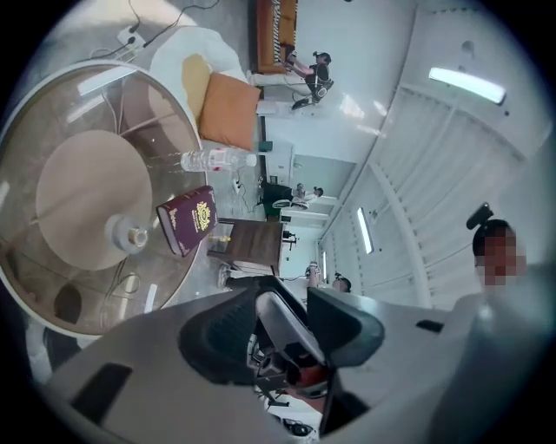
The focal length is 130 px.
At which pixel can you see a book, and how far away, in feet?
[188, 218], 1.1 feet
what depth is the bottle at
1.0 feet
